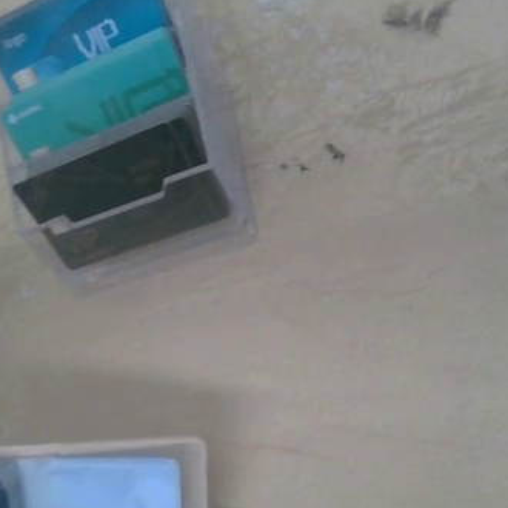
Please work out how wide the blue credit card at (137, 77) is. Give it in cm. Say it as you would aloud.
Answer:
Three centimetres
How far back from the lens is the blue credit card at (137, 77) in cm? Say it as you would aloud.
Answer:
Twenty-seven centimetres
